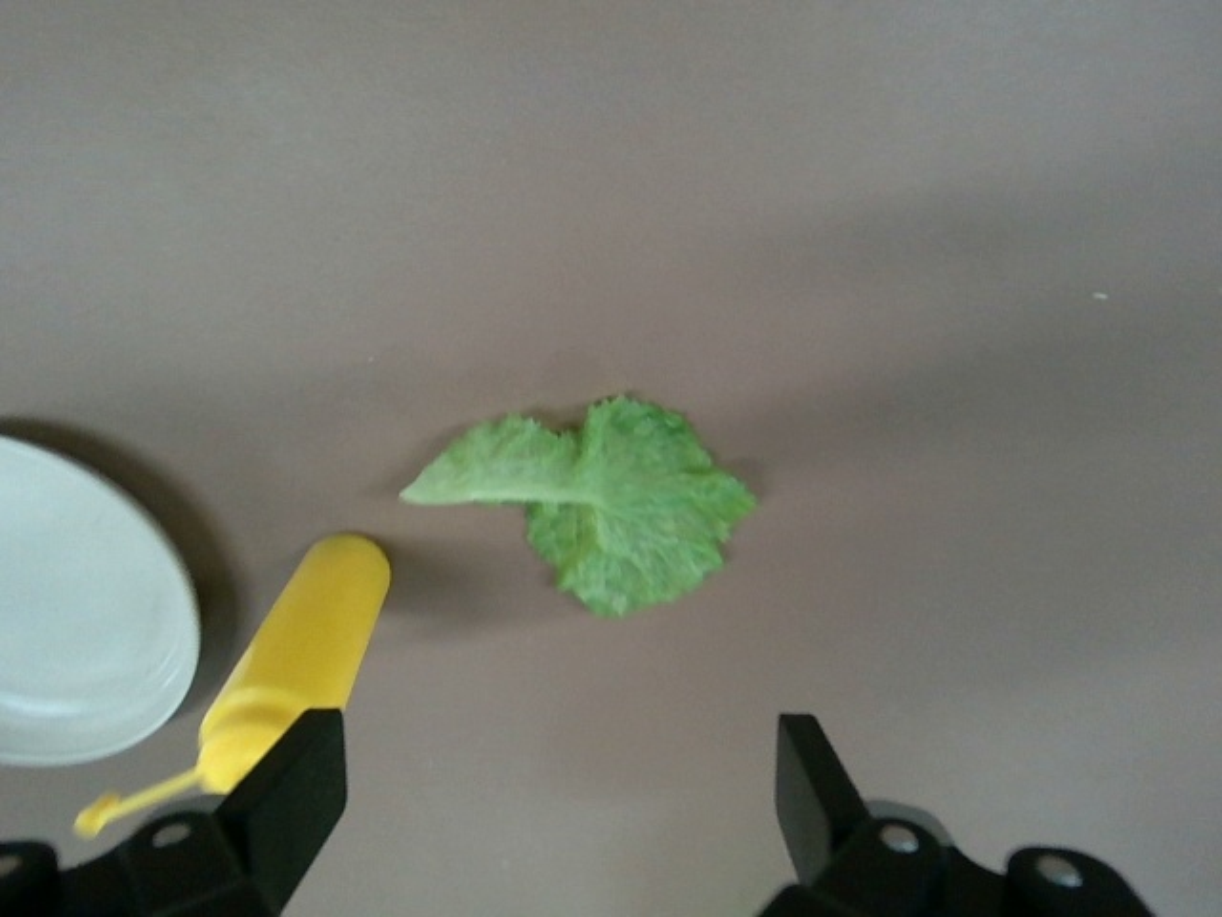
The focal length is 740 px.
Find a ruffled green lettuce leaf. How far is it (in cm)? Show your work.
Location: (600, 501)
Edge pixels: (482, 422), (722, 563)
Size in the image = √((722 - 482)² + (563 - 422)²) = 278 px
True size ≈ 14.8 cm
Distance = focal length · true size / size in the image = 740 · 14.8 / 278 = 39.4 cm
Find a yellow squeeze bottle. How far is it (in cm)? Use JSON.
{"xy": [294, 660], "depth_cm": 29.5}
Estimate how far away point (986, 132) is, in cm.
33.8
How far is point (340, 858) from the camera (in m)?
0.485
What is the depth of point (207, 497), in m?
0.387
